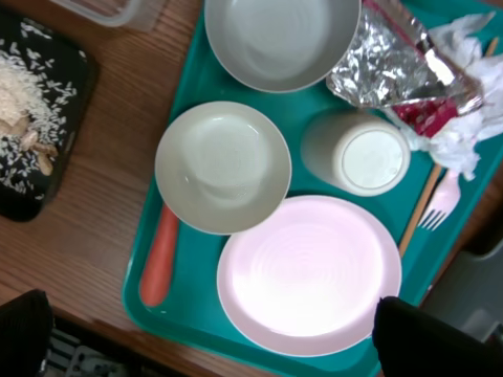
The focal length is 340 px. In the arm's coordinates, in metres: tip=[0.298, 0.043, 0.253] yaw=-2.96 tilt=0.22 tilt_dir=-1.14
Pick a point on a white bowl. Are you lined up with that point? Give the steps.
White bowl: pixel (223, 163)
Where the gripper would land: (227, 163)
Error right in the image ≈ -0.003 m
Error up in the image ≈ 0.000 m
Image right, in the arm's axes = (cos(yaw), sin(yaw)) = (cos(-2.96), sin(-2.96)) = (-0.984, -0.181)
Image up, in the arm's axes = (-sin(yaw), cos(yaw)) = (0.181, -0.984)
Move = error right * image right + error up * image up = -0.003 * (-0.984, -0.181) + 0.000 * (0.181, -0.984) = (0.003, 0.001) m
Goal = tip + move = (0.298, 0.043) + (0.003, 0.001) = (0.301, 0.044) m
Length of the move = sqrt(0.003^2 + 0.001^2) = 0.003 m
Lined up (within 0.02 m)? 0.003 < 0.02, so yes
